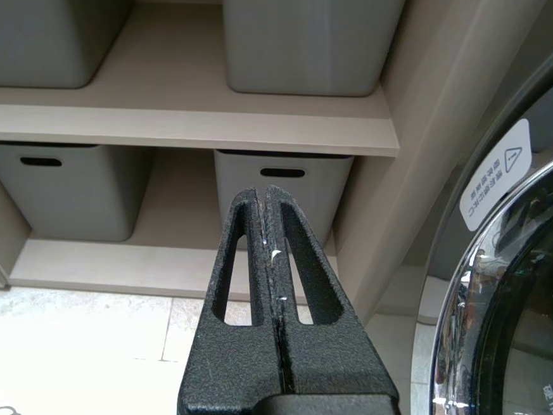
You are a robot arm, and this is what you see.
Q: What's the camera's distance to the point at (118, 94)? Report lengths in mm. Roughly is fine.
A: 626mm
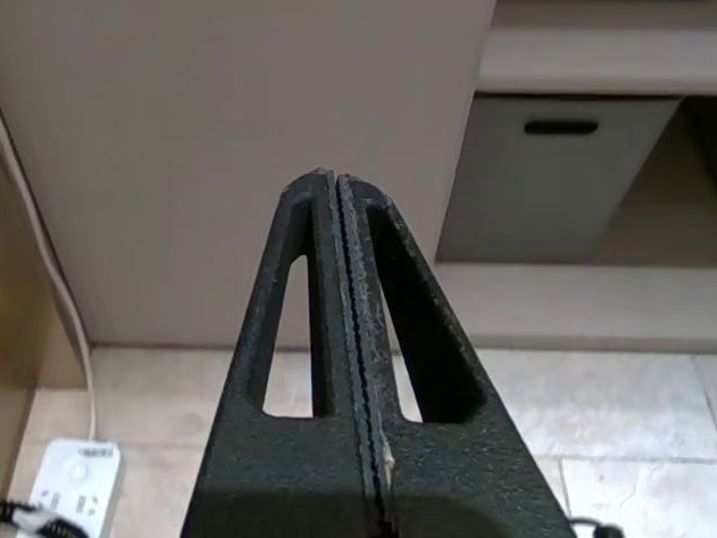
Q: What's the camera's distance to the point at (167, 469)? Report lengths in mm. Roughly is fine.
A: 849mm
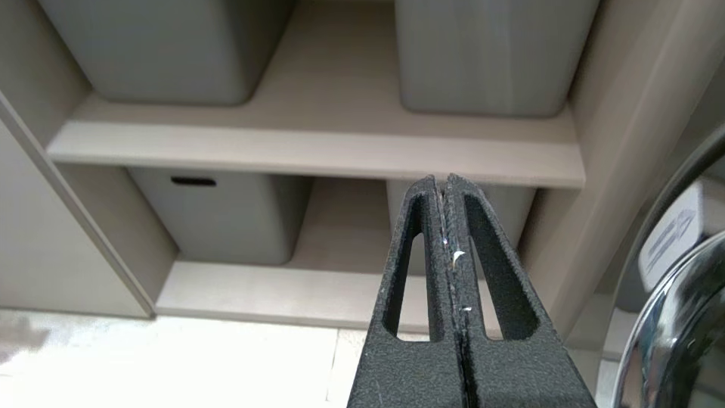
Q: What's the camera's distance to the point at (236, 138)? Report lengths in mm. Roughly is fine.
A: 691mm
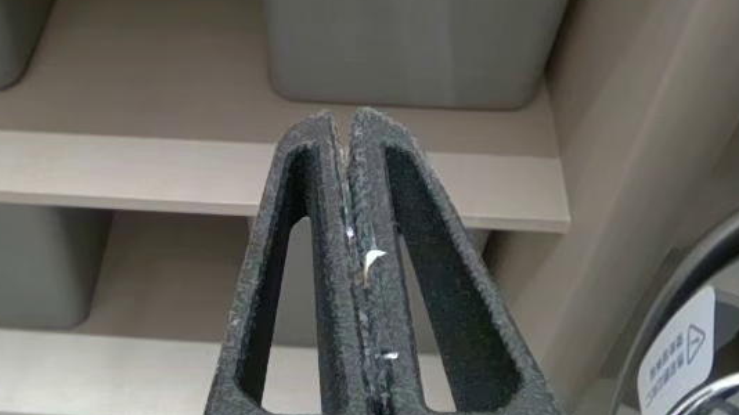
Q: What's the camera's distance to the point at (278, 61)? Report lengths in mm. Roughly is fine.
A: 751mm
